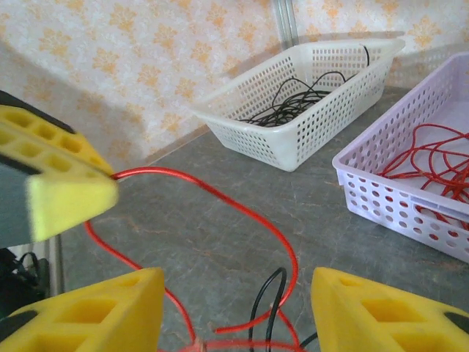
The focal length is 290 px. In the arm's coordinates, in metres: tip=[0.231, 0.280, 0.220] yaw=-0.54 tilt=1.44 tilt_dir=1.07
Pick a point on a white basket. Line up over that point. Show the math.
White basket: pixel (308, 138)
Spot straight below the gripper: below the picture
Offset right in the picture: about 0.071 m
Offset up in the picture: about 0.336 m
Picture right, in the arm's axes = (cos(yaw), sin(yaw)) = (cos(-0.54), sin(-0.54)) = (0.858, -0.514)
Picture up, in the arm's axes = (-sin(yaw), cos(yaw)) = (0.514, 0.858)
Move = offset right * picture right + offset up * picture up = 0.071 * (0.858, -0.514) + 0.336 * (0.514, 0.858) = (0.234, 0.252) m
New position = tip + move = (0.231, 0.280) + (0.234, 0.252) = (0.465, 0.532) m
Length of the move = sqrt(0.234^2 + 0.252^2) = 0.344 m
Lined up to begin with (within 0.02 m)? 0.344 >= 0.02, so no
